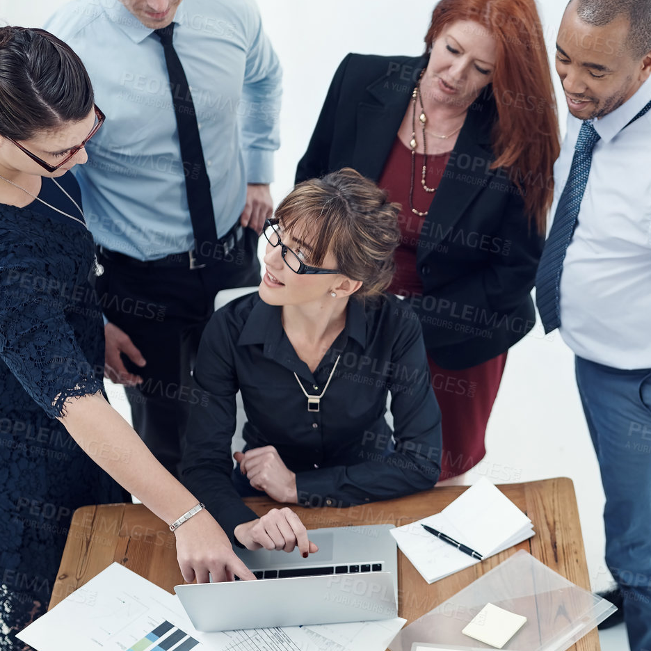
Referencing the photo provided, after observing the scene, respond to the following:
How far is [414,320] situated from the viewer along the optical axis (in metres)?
2.39

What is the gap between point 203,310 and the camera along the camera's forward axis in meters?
2.90

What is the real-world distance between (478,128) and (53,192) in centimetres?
106

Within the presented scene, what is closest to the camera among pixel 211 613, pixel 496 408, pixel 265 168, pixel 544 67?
pixel 211 613

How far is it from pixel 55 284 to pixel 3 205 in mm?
176

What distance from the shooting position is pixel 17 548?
227 cm

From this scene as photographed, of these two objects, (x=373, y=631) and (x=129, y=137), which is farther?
(x=129, y=137)

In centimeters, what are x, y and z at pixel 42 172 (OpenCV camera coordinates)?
(-53, -29, 192)

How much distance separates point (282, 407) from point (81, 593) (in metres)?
0.62

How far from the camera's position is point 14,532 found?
2.25 meters

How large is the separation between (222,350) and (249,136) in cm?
94

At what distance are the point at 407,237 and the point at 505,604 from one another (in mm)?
1086

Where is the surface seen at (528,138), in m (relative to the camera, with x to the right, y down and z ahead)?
(0.50, -0.46, 2.52)

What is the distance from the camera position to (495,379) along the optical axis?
2959 mm

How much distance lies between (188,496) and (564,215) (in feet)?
3.71

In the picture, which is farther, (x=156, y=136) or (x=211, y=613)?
(x=156, y=136)

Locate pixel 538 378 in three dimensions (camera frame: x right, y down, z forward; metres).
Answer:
(0.85, 0.21, 4.05)

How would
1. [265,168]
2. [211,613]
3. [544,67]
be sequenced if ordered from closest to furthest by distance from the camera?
[211,613] → [544,67] → [265,168]

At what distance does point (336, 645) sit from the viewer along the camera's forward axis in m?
1.89

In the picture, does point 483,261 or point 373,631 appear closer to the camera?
point 373,631

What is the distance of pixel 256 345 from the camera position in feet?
7.66

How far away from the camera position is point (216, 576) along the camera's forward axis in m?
1.94

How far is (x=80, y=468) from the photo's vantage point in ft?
7.51
